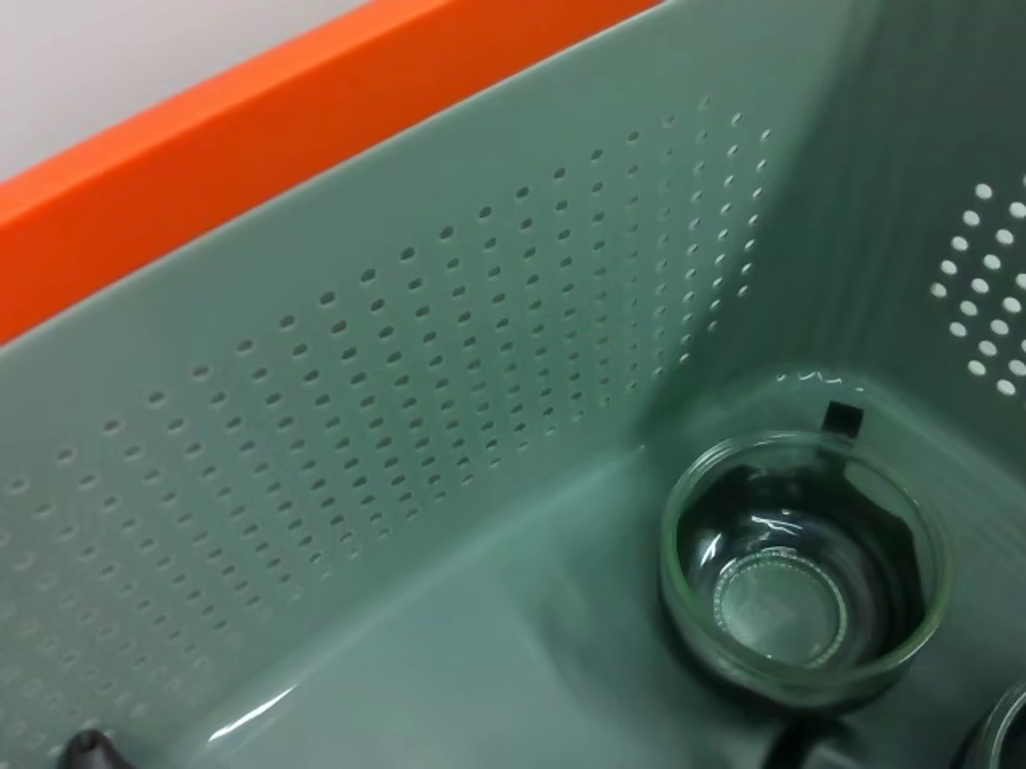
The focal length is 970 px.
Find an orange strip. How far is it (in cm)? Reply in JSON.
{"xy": [241, 144], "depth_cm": 17.0}
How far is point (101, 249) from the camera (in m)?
0.168
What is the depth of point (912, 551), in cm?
27.4
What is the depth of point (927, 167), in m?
0.265
